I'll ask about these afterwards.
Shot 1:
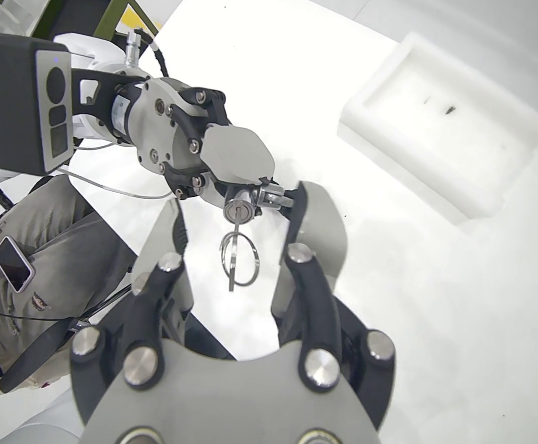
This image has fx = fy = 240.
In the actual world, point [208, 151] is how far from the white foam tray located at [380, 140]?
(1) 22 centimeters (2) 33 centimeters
2
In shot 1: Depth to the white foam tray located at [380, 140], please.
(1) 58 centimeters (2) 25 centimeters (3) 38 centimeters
3
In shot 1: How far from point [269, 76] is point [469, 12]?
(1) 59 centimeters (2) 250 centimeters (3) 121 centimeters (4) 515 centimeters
3
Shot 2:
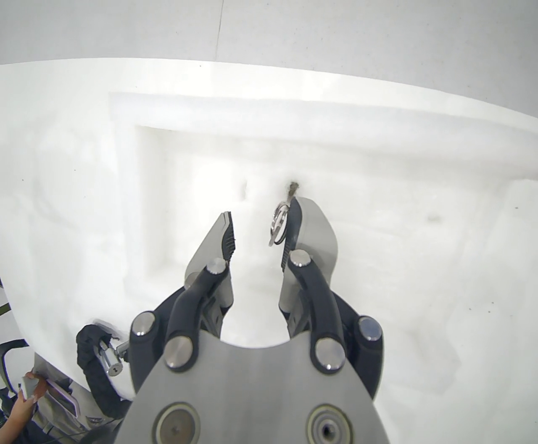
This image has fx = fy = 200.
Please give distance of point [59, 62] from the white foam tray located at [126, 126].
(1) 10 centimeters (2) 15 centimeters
2
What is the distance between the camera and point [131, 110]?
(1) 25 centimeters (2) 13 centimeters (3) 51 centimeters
2
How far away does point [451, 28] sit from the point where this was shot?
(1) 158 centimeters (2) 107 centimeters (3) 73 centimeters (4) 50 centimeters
4
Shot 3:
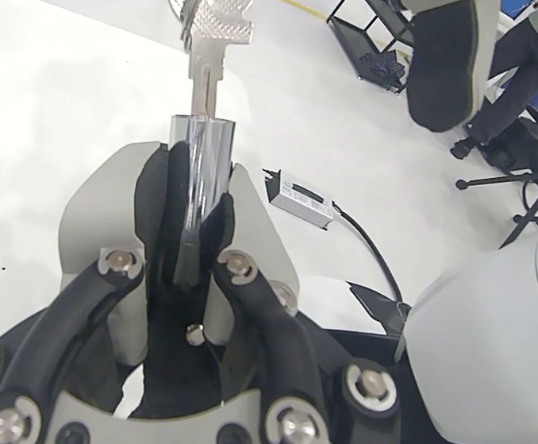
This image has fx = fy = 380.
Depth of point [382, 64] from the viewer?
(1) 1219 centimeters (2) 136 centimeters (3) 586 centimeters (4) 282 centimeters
4
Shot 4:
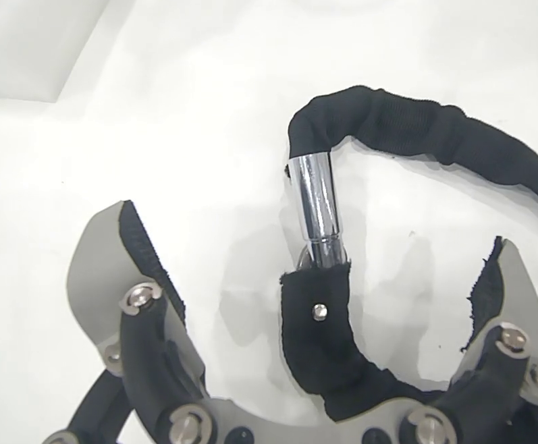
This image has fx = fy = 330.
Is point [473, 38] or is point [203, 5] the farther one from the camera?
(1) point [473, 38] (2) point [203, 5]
2
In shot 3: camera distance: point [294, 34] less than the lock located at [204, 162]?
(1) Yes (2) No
2
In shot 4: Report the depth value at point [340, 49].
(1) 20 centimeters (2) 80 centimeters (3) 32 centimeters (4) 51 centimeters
1
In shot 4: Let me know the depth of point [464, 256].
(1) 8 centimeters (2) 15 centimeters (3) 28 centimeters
2
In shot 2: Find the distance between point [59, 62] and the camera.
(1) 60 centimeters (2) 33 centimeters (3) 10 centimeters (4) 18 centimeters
4
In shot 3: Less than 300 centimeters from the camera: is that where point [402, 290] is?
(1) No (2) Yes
2
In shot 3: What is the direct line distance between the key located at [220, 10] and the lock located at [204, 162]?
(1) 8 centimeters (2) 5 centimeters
2
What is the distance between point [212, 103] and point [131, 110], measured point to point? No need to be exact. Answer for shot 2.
5 centimeters
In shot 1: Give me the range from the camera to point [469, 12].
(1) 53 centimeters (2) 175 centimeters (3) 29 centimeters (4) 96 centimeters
4
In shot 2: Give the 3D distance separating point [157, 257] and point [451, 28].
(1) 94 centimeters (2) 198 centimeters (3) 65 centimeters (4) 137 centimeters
1
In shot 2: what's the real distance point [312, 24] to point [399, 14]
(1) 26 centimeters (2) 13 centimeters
1
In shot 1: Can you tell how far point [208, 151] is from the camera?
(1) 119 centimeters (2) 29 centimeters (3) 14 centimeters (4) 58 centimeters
3
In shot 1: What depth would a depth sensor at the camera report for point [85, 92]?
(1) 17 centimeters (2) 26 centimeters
1
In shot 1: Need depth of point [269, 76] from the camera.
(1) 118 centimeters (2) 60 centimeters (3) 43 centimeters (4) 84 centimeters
3
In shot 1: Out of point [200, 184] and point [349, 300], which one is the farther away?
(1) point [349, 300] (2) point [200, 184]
1
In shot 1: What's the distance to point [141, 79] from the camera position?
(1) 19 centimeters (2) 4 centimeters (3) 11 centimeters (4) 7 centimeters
1
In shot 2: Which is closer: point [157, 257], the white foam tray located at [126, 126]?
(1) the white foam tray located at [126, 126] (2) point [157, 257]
1
